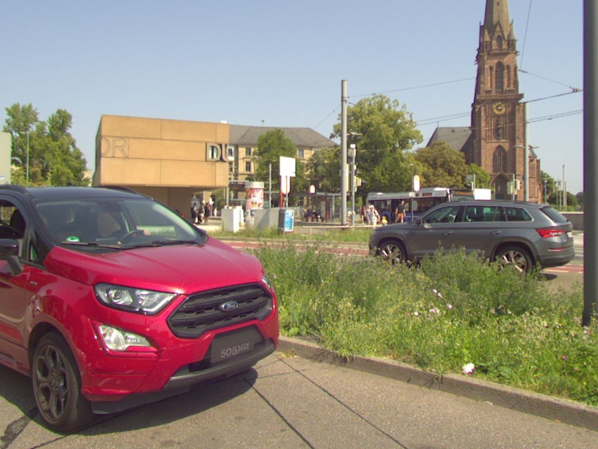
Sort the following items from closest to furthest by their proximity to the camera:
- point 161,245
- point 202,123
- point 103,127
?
1. point 161,245
2. point 103,127
3. point 202,123

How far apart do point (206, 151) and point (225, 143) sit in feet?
5.26

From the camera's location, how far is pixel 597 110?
5.15 meters

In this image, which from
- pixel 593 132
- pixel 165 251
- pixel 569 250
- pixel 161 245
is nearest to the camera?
pixel 165 251

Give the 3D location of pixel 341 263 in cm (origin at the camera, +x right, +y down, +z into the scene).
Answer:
(59, 54, 752)

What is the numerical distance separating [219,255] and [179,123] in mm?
35034

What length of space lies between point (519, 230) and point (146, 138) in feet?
101

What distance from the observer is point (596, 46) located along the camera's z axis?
16.9 ft

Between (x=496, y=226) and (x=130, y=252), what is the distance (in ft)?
30.2

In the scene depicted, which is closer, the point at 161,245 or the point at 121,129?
the point at 161,245

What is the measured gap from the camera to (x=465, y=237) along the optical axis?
38.1 feet

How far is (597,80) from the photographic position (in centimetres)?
516

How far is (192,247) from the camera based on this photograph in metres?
4.30

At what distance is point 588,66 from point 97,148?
130 ft

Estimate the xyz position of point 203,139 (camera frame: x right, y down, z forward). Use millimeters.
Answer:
(-7145, -6079, 38480)

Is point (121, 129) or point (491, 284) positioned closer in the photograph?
point (491, 284)

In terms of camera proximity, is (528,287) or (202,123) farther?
(202,123)

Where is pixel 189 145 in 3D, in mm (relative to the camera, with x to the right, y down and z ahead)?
(-8055, -5679, 38089)

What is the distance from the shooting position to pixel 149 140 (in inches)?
1455

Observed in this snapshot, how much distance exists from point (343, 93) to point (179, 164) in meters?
17.6

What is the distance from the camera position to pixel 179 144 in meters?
37.8

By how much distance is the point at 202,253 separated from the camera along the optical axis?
13.4ft

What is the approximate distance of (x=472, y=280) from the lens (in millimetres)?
6980
